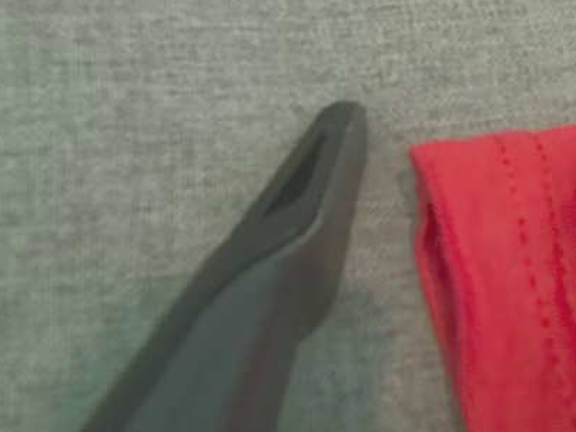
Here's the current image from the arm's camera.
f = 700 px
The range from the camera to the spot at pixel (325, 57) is 9.5 centimeters.
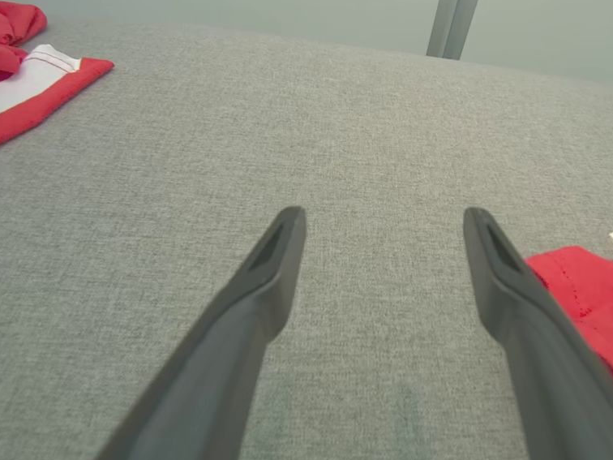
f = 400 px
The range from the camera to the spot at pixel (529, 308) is 6.9 centimeters.
